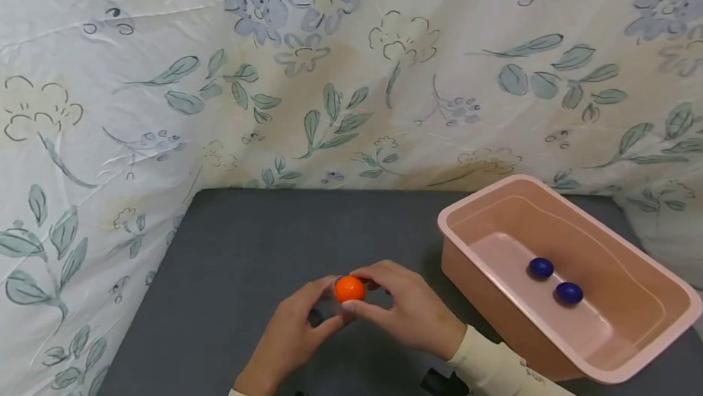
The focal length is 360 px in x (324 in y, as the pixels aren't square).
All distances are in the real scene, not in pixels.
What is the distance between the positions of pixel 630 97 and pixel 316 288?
0.628 meters

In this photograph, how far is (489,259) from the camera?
756 millimetres

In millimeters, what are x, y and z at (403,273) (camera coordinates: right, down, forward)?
(65, 103, 459)

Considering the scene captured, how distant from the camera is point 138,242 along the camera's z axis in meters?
0.699

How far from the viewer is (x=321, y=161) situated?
0.780 metres

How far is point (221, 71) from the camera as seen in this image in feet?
1.923

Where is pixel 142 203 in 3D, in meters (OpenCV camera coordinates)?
(-0.382, 0.011, 0.654)

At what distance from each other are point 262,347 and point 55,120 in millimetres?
421

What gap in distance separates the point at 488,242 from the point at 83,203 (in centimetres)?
73.4

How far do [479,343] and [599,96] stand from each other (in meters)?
0.509

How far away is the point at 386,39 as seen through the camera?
0.520 metres

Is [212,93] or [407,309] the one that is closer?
[407,309]

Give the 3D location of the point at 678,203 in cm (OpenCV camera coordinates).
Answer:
(61.5, 1.0, 68.2)

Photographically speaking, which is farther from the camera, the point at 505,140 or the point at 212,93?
the point at 505,140

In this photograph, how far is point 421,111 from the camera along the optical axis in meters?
0.647

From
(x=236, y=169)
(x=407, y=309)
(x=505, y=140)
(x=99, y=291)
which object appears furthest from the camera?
(x=236, y=169)

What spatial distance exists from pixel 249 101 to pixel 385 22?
0.932 ft

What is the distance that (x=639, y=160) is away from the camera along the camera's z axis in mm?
707

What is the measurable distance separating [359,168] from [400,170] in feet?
0.306

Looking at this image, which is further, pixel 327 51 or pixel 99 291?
pixel 99 291

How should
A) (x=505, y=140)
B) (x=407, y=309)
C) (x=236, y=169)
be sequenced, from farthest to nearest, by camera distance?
(x=236, y=169)
(x=505, y=140)
(x=407, y=309)

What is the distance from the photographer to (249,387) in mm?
441

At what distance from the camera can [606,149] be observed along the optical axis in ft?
2.332
